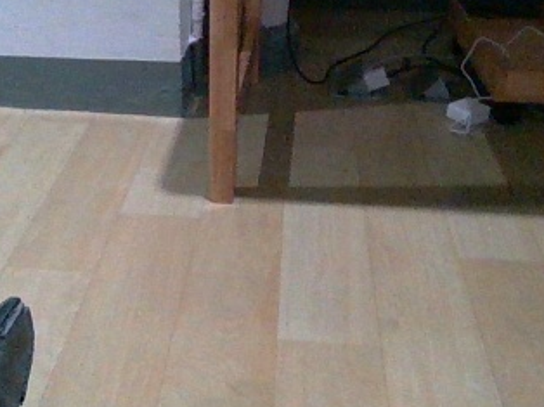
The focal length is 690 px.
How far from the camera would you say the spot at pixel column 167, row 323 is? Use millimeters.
822 millimeters

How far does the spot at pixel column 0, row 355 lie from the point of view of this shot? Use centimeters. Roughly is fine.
9 centimeters

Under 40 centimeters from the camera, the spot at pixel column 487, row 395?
No

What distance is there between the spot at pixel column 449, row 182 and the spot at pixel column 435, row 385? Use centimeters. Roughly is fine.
44 centimeters

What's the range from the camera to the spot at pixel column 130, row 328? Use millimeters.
814 millimeters

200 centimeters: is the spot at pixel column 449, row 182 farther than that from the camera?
No

